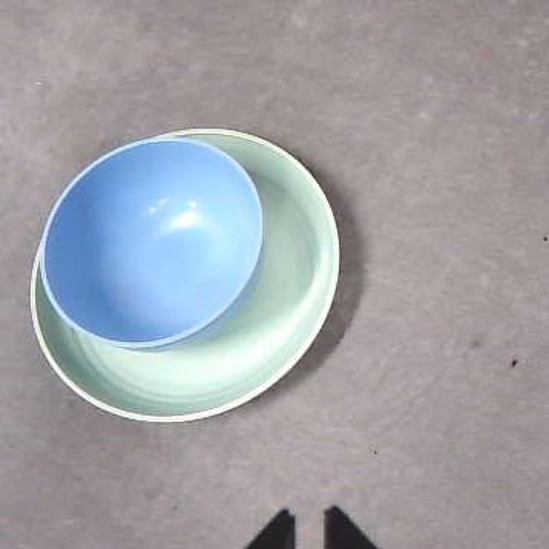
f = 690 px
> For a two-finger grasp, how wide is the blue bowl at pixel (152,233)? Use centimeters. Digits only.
13.0
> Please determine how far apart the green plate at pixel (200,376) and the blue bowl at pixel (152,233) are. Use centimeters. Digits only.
10.7
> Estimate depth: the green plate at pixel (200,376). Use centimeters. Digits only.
42.6
